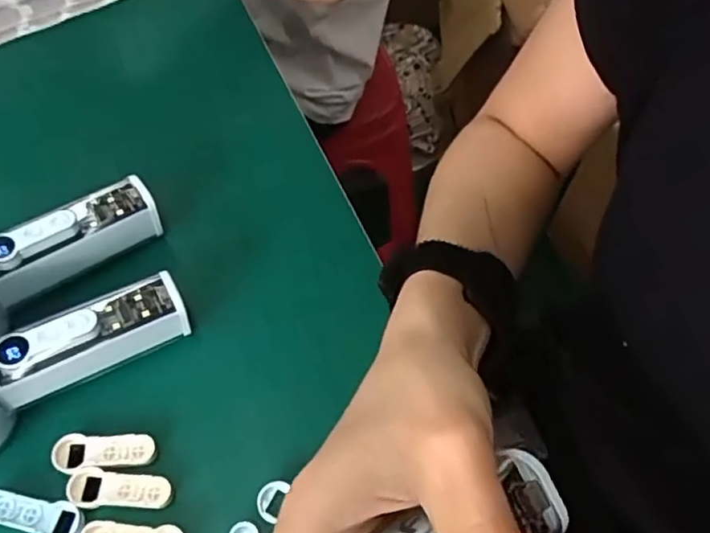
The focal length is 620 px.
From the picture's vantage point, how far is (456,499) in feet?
0.50

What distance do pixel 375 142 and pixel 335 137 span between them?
7.2 centimetres

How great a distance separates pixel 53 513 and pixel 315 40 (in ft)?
1.76

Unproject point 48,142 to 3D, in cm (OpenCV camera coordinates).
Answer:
(-27.9, -11.2, 56.2)

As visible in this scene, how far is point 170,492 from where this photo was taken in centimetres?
31.2

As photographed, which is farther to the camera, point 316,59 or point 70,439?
point 316,59

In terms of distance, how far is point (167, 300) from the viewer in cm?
33.4

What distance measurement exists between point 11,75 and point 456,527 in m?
0.52

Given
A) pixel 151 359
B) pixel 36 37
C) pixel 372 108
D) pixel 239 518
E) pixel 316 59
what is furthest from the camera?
pixel 372 108

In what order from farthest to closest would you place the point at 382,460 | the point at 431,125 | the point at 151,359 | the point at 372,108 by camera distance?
the point at 431,125 → the point at 372,108 → the point at 151,359 → the point at 382,460

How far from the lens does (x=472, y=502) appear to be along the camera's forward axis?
0.15m

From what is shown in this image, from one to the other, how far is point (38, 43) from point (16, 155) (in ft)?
0.37

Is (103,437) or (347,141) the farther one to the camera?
(347,141)

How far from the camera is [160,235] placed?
1.290 ft

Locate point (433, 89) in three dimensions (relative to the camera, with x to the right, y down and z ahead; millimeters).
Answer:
(175, -396, 1389)

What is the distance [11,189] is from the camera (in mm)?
590

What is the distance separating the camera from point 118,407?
13.02 inches

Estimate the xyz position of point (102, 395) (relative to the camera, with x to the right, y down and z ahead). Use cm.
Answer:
(-13.7, 7.0, 33.3)

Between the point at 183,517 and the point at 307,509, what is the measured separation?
0.539 ft

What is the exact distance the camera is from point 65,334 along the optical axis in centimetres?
31.1

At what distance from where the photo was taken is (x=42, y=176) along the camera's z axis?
1.938 ft

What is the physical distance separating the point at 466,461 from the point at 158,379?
232 mm

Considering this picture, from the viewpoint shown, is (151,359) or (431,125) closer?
(151,359)
